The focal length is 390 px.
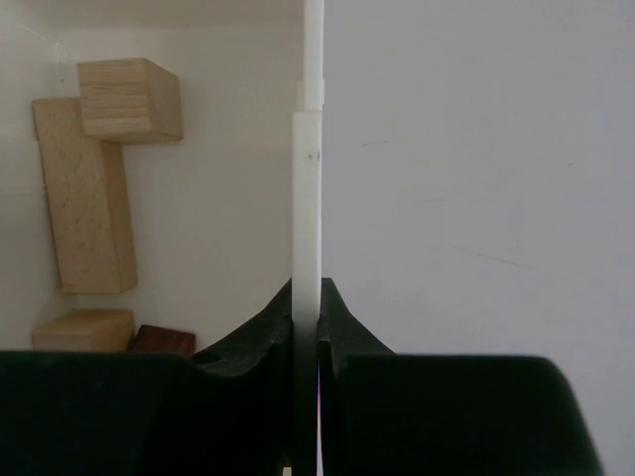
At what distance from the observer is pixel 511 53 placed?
376 mm

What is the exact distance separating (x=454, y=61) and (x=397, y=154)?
112mm

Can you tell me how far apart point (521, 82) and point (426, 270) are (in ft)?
0.778

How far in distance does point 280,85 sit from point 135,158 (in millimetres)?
92

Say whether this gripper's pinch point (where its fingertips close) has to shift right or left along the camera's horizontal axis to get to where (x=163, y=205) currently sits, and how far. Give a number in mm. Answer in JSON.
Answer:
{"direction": "left", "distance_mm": 87}

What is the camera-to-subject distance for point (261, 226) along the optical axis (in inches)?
8.50

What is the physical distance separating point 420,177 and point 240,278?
11.61 inches

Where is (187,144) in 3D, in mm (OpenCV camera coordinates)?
(-77, -50, 215)

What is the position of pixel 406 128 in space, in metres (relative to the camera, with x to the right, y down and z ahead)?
(0.090, -0.120, 0.437)

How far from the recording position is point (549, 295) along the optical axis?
461mm

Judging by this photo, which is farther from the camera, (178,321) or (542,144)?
(542,144)

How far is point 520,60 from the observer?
1.233 feet

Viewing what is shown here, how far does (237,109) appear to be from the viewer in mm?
209

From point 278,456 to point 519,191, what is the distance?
0.425m

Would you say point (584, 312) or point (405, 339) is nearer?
point (584, 312)

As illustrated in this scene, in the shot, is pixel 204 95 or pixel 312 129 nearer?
pixel 312 129

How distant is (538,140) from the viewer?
399mm

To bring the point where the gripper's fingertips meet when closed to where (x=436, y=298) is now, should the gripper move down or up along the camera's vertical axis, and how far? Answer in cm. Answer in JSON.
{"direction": "down", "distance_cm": 6.5}

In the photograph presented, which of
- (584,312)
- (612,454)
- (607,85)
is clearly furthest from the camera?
(612,454)

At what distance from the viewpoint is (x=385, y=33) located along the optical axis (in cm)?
40.4

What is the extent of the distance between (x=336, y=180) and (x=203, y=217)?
0.941ft

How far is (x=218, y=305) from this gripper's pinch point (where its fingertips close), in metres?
0.098

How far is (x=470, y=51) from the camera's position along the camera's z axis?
386mm

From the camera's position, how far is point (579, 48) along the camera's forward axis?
0.357 meters

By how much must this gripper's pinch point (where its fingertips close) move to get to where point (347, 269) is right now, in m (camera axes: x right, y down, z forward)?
(0.035, 0.027, 0.385)

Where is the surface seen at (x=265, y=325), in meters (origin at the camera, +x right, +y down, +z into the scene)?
(-0.015, 0.022, 0.095)

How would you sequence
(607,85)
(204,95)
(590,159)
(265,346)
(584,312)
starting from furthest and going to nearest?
(584,312) → (590,159) → (607,85) → (204,95) → (265,346)
